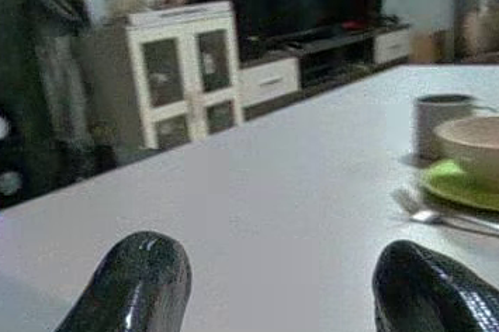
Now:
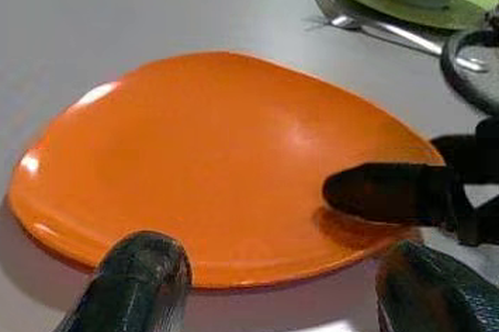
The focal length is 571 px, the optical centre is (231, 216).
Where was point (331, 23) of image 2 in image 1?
[414, 219]
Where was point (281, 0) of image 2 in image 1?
[369, 202]
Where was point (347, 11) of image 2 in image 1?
[431, 205]
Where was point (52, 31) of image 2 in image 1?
hidden
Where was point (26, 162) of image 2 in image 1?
out of view
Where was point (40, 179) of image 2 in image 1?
out of view
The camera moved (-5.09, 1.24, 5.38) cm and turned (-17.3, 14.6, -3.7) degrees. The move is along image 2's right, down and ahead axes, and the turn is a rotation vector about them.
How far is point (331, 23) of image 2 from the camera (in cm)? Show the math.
Match in image 1: (414, 219)
Lens distortion: small
Without the rotation = (414, 219) rotated by (17.3, -14.6, 3.7) degrees = (271, 52)
Disparity in x = 271 - 331 = -60 px
Pixels from centre = 271 - 231 = 40 px
Depth = (focal length * move right - pixels from centre * move ahead) / disparity = (571 * (-5.09) - 40 * 5.38) / (-60) = (-2906.39 - 215.2) / (-60) = -3121.59 / (-60) = 52.0 cm
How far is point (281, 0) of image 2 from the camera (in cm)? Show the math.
Match in image 1: (369, 202)
Lens distortion: small
Without the rotation = (369, 202) rotated by (17.3, -14.6, 3.7) degrees = (230, 30)
Disparity in x = 230 - 281 = -51 px
Pixels from centre = 230 - 231 = -1 px
Depth = (focal length * move right - pixels from centre * move ahead) / disparity = (571 * (-5.09) - (-1) * 5.38) / (-51) = (-2906.39 - (-5.38)) / (-51) = -2901.01 / (-51) = 56.9 cm
